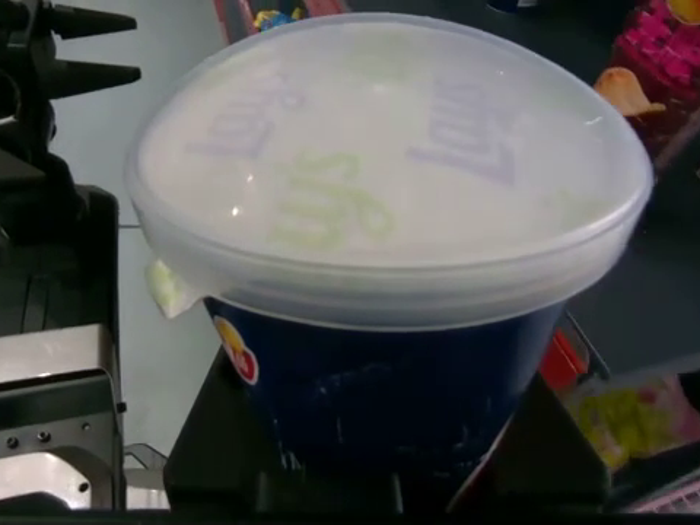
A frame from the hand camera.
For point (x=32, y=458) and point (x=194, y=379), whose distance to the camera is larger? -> Point (x=194, y=379).
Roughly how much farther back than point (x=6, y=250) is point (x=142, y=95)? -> Approximately 139.4 centimetres.
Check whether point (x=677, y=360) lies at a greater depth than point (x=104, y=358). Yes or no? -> No.
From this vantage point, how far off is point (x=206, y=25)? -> Approximately 222.8 centimetres.
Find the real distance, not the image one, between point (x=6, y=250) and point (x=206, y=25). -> Approximately 210.9 centimetres.
